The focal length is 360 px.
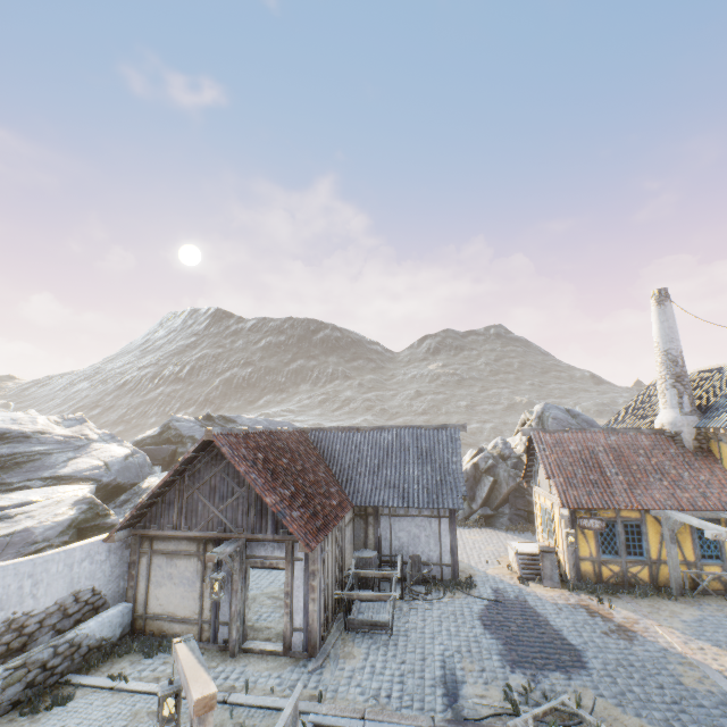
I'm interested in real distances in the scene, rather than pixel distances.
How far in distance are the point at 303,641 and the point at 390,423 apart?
61.7 m

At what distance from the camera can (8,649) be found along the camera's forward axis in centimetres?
838

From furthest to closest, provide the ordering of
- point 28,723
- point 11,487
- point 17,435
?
point 17,435
point 11,487
point 28,723

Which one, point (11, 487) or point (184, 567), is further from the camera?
point (11, 487)

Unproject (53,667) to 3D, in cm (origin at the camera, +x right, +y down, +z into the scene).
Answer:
(-747, 733, 877)

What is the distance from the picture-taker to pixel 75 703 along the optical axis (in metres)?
8.16

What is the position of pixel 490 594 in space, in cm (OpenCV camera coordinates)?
(460, 839, 1319)

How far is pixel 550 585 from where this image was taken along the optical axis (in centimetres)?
1373

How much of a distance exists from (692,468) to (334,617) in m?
14.9

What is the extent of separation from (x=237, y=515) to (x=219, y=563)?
1.54 m

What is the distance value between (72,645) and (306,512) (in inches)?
255

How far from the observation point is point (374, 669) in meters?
9.19

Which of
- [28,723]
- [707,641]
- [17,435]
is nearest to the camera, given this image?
[28,723]

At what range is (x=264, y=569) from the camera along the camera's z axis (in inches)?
620

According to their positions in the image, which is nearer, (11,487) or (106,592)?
(106,592)

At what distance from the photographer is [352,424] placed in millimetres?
66250

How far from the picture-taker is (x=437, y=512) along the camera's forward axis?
14.7 m

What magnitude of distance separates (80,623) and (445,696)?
9.66 m

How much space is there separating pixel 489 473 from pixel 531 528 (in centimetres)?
407

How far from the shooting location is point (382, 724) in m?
7.47

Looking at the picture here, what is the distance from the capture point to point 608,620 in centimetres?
1135

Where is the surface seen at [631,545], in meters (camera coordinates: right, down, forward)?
(10.06, 6.85, 13.66)

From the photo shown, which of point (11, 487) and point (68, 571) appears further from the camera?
point (11, 487)
